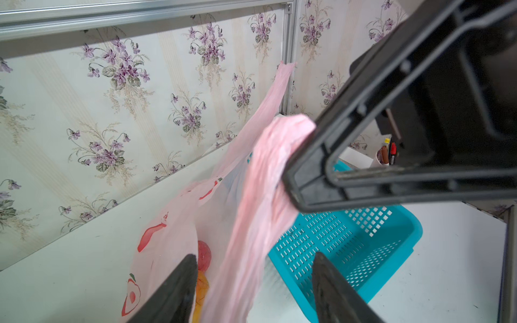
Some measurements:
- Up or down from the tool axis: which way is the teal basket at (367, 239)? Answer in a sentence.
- It's down.
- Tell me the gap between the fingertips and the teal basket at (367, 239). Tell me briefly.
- Estimated at 41.0 cm.
